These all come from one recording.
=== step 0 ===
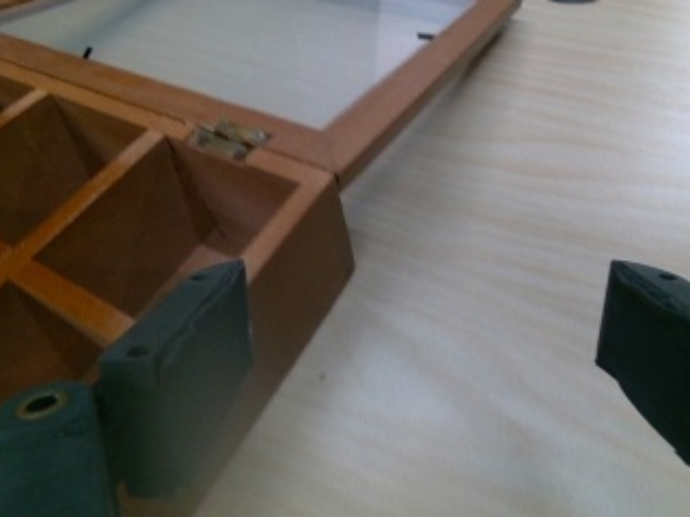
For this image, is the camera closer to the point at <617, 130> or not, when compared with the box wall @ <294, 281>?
no
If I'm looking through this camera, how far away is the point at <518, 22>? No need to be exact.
0.26 m
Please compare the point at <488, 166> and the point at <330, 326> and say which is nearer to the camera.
the point at <330, 326>
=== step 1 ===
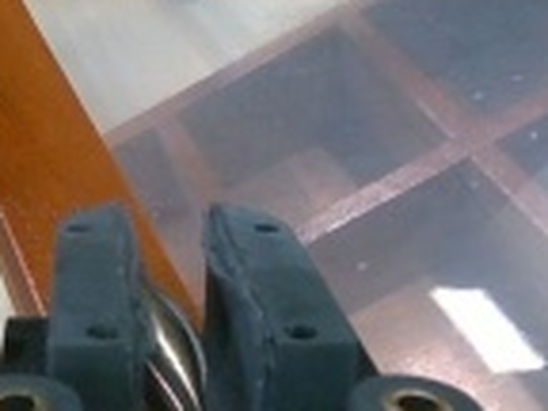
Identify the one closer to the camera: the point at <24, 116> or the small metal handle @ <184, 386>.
the small metal handle @ <184, 386>
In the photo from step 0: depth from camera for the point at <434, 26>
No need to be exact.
0.27 m
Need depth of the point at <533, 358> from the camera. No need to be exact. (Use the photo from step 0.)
0.15 m
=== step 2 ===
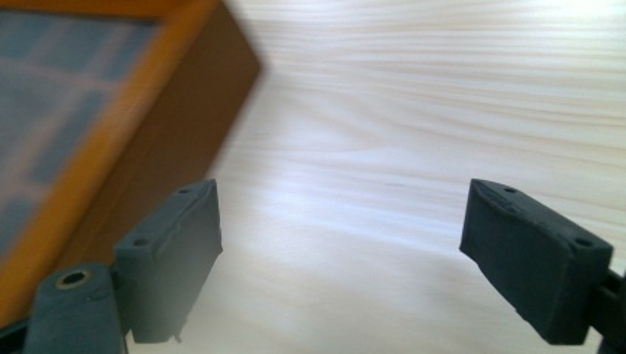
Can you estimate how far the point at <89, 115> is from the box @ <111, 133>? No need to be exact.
0.05 m
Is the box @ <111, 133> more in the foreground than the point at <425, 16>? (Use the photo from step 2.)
yes
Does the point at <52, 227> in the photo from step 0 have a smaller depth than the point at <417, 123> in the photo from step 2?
yes
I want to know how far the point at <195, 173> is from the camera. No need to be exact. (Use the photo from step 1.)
0.17 m
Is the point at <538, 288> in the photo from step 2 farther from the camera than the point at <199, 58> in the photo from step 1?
no
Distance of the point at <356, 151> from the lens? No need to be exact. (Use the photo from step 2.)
0.17 m
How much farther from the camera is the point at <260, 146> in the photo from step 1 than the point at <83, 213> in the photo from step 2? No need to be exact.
0.06 m
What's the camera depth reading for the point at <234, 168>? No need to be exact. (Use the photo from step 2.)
0.19 m
